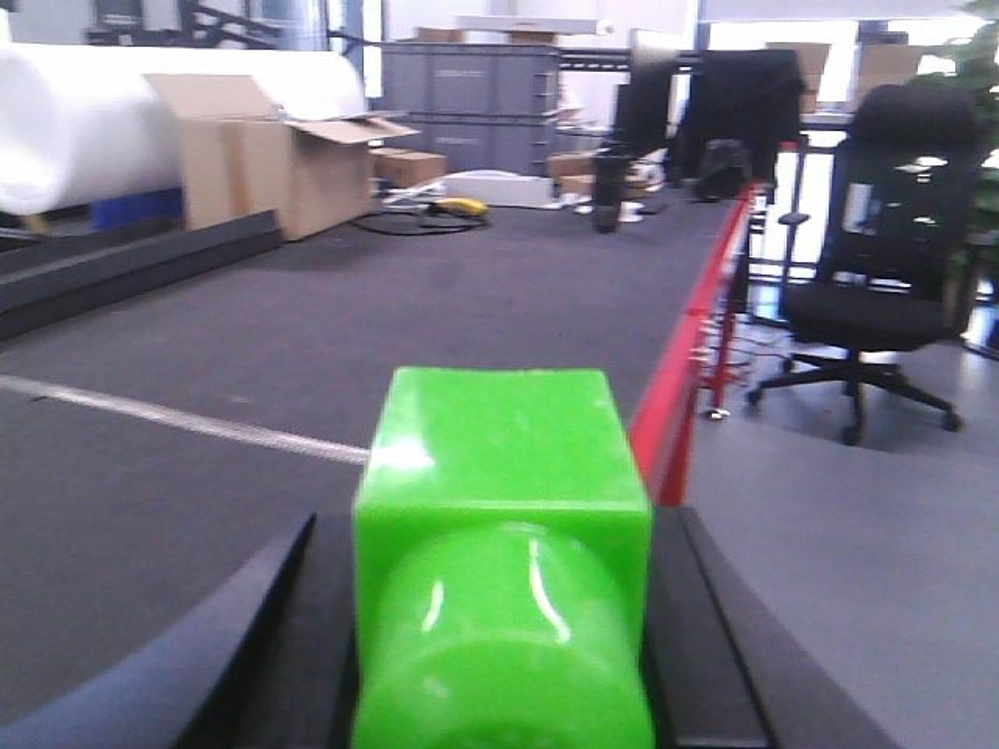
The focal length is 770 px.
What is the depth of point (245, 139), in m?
1.490
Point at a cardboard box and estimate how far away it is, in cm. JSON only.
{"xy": [247, 163], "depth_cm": 150.9}
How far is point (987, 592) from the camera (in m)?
2.175
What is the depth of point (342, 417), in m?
0.821
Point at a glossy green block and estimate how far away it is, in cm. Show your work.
Location: (504, 514)
Edges: (358, 558), (647, 558)
Size in the image = 647 - 358 = 289 px
Physical size ≈ 3.4 cm
Distance = focal length · physical size / size in the image = 770 · 3.4 / 289 = 9.1 cm
